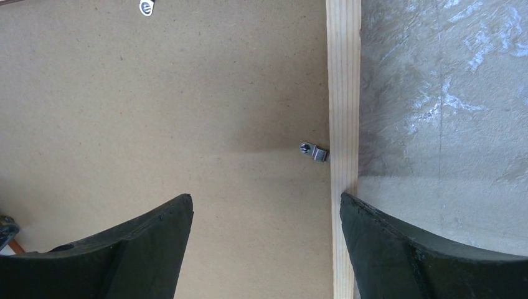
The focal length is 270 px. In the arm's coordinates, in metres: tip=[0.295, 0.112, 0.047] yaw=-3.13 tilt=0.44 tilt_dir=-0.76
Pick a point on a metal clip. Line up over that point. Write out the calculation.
Metal clip: at (309, 149)
Where the gripper would land: (282, 169)
Gap right in the picture ≈ 0.016 m
Gap up in the picture ≈ 0.018 m
Picture right, in the arm's axes = (cos(yaw), sin(yaw)) = (cos(-3.13), sin(-3.13)) = (-1.000, -0.012)
Picture up, in the arm's axes = (-sin(yaw), cos(yaw)) = (0.012, -1.000)
Move = gap right × picture right + gap up × picture up = 0.016 × (-1.000, -0.012) + 0.018 × (0.012, -1.000) = (-0.016, -0.018) m
Target = tip + move = (0.295, 0.112) + (-0.016, -0.018) = (0.279, 0.094) m
Length of the move = √((-0.016)² + (-0.018)²) = 0.024 m
Lined up to begin with (within 0.02 m)? 0.024 ≥ 0.02, so no
